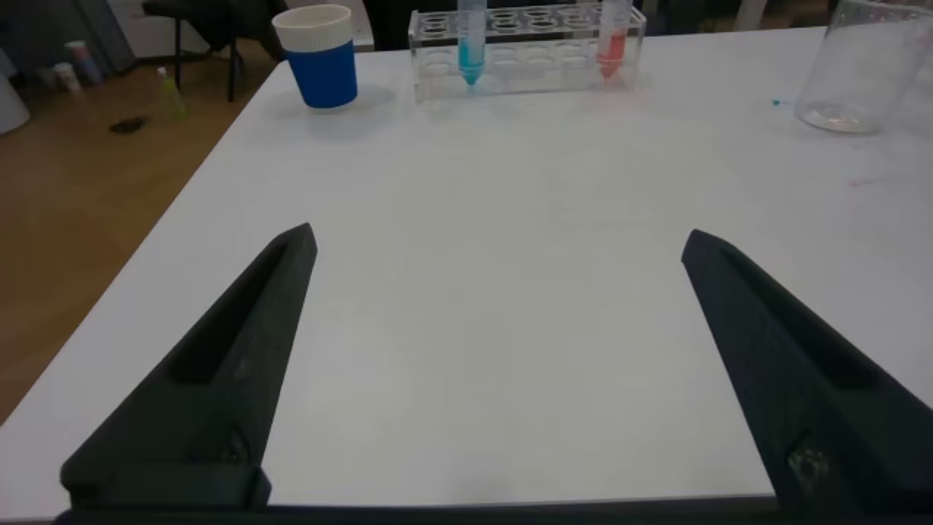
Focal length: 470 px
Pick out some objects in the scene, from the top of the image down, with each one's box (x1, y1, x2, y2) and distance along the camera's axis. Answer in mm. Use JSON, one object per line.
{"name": "clear glass beaker", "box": [795, 0, 933, 133], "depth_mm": 371}
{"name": "tube with blue liquid", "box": [458, 0, 487, 88], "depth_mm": 477}
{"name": "tube with red liquid", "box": [596, 0, 631, 82], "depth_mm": 482}
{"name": "clear test tube rack", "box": [408, 3, 646, 102], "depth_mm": 557}
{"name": "blue and white paper cup", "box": [273, 4, 357, 108], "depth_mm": 445}
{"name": "plastic bottle", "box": [157, 67, 187, 118], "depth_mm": 2118}

